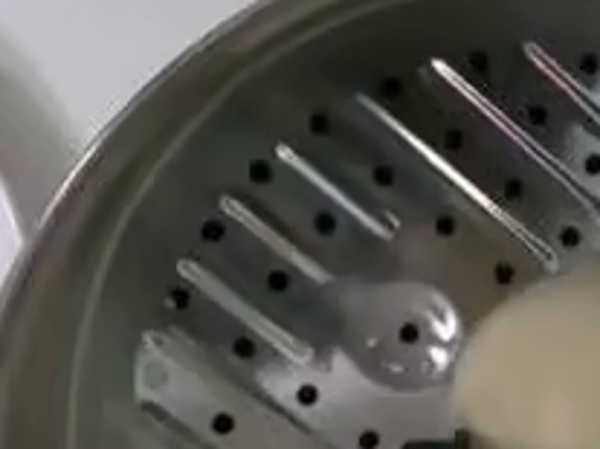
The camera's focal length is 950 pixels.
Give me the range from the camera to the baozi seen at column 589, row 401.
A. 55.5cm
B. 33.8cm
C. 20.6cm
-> C
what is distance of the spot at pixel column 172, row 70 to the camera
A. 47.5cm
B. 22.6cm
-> B
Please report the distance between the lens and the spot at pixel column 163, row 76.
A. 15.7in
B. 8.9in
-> B
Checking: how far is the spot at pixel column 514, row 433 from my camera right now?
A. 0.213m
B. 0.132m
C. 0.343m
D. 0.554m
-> A
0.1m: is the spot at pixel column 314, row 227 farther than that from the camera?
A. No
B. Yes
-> B
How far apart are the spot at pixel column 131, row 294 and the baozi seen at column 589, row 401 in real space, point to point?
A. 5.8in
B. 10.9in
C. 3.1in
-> A
